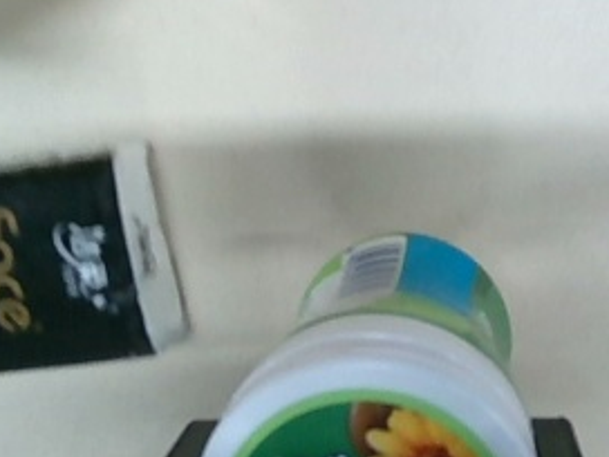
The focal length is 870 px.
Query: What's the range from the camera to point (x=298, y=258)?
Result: about 24.3 centimeters
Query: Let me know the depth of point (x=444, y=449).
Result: about 13.0 centimeters
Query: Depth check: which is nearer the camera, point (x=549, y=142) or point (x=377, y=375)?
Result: point (x=377, y=375)
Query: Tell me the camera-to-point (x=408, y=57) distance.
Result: about 22.1 centimeters
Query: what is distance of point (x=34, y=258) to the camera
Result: about 22.8 centimeters
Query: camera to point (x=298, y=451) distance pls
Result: about 13.4 centimeters
